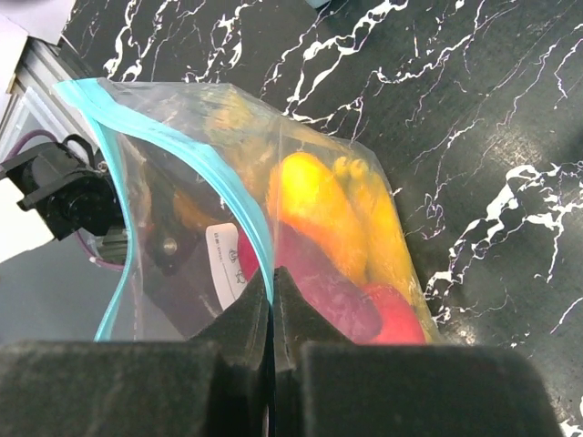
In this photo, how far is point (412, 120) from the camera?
34.6 cm

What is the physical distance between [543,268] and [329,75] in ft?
0.81

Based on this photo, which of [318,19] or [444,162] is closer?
[444,162]

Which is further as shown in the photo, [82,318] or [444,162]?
[82,318]

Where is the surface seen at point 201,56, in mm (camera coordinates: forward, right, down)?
(441, -101, -182)

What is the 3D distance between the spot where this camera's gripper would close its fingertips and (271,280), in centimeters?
2.7

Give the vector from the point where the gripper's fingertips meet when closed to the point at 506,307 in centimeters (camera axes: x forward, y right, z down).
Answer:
(17.0, 17.8, 5.0)

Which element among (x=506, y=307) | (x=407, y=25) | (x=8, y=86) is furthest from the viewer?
(x=8, y=86)

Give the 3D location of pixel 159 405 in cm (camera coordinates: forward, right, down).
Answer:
(3.1, -1.0, 1.5)

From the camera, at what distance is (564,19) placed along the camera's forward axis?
29.9 centimetres

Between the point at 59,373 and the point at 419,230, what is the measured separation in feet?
1.11

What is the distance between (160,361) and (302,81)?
1.267ft

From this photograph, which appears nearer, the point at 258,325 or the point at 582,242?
the point at 258,325

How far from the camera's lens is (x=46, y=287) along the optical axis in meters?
0.57

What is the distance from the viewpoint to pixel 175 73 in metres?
0.46

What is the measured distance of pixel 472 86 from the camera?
326mm

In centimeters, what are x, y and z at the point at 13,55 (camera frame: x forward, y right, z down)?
(56.5, -41.2, -24.2)

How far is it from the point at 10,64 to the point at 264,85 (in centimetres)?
43.6

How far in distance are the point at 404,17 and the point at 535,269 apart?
23.6 cm

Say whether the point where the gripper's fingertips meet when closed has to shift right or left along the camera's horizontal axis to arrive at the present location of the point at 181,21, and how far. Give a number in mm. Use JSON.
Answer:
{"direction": "left", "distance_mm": 120}

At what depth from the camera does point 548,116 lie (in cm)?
30.4

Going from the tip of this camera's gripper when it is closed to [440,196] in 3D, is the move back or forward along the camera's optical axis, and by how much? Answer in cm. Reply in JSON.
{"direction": "forward", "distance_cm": 18.9}

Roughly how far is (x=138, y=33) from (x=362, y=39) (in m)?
0.29

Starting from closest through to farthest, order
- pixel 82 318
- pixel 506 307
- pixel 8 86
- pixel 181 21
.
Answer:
pixel 506 307 < pixel 181 21 < pixel 82 318 < pixel 8 86

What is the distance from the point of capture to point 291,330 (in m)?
0.09

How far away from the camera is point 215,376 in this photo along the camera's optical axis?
0.04m

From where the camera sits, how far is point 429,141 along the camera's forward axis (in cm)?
34.1
